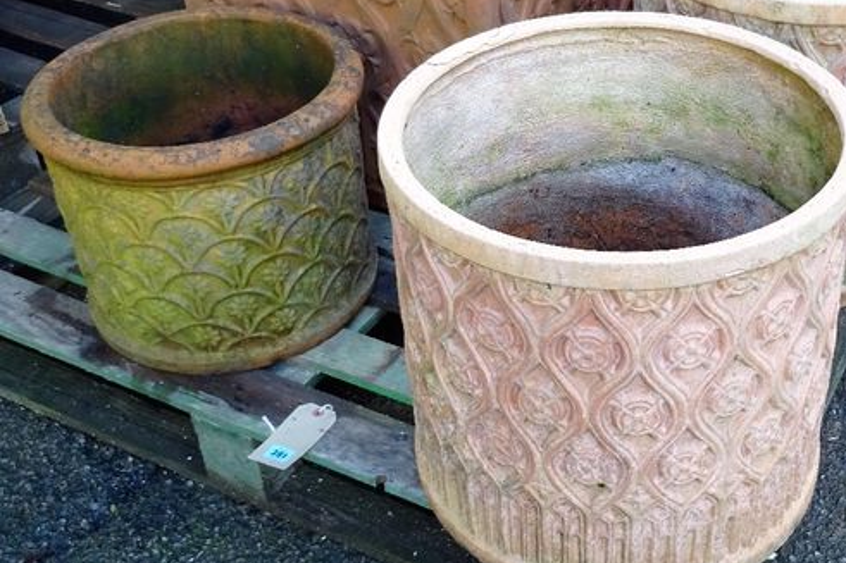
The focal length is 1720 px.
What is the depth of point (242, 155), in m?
2.341
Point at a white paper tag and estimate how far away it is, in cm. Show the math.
Pixel: (295, 436)
Endpoints: (259, 462), (331, 408)
Size in the image = √((331 - 259)² + (462 - 408)²) = 90 px
True size ≈ 12.7 cm
Distance = focal length · true size / size in the image = 1720 · 12.7 / 90 = 242.7 cm
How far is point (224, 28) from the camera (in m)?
2.700
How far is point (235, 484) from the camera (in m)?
2.497
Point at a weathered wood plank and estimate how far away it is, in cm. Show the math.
Pixel: (355, 365)
Endpoints: (278, 364), (405, 372)
Size in the image = √((405 - 278)² + (372 - 364)²) = 127 px
True size ≈ 19.0 cm
Distance = focal length · true size / size in the image = 1720 · 19.0 / 127 = 257.3 cm
